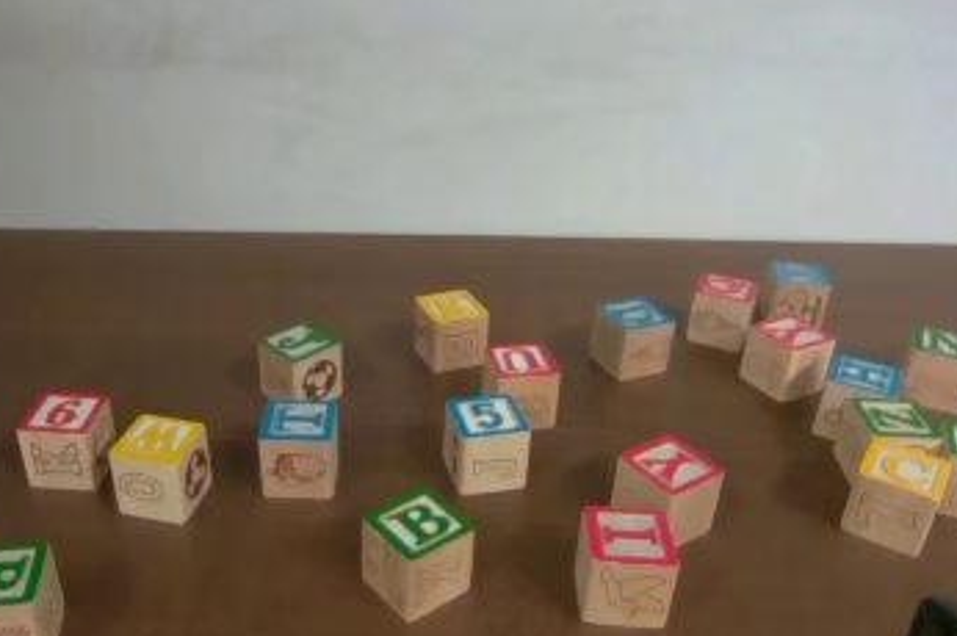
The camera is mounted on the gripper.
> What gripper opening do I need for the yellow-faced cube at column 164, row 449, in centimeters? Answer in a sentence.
To grasp the yellow-faced cube at column 164, row 449, the gripper must open about 4.0 centimeters.
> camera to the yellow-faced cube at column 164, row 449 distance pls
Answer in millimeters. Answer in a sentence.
The yellow-faced cube at column 164, row 449 appears at a camera distance of 359 millimeters.
